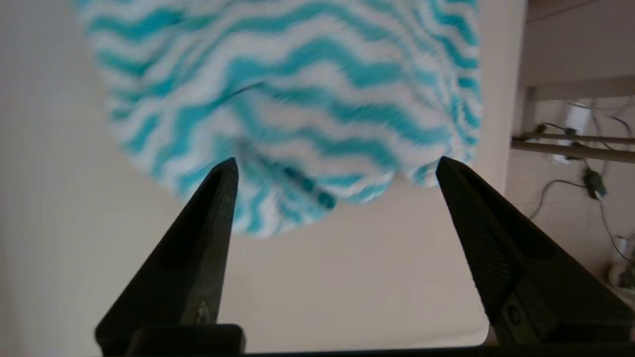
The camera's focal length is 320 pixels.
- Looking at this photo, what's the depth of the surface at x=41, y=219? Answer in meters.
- 0.212 m
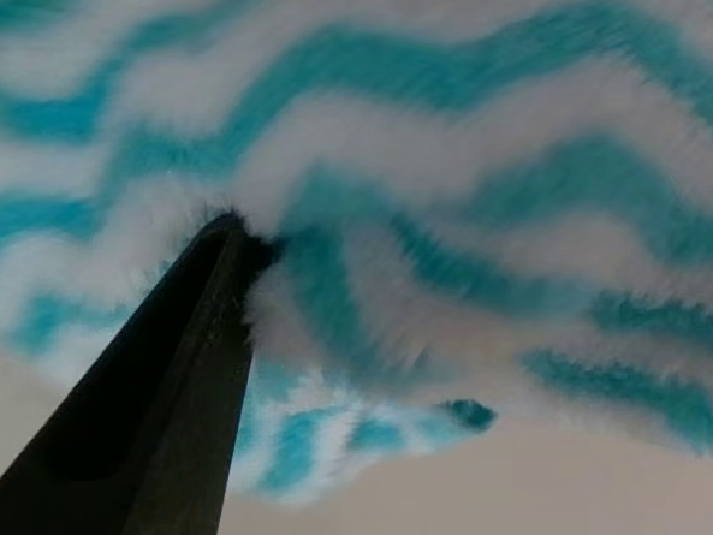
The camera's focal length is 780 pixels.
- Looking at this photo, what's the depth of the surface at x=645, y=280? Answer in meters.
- 0.110 m
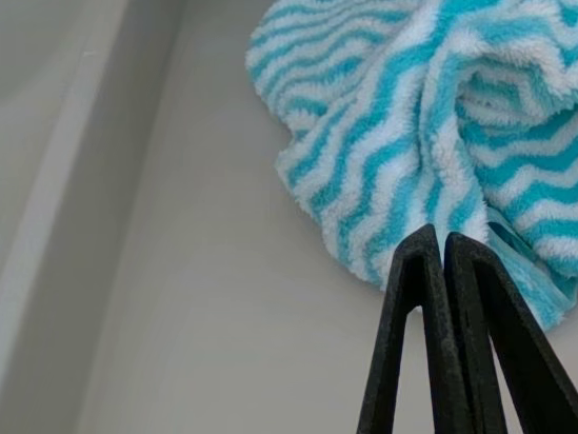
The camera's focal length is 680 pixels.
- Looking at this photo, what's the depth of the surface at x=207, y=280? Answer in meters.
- 0.328 m
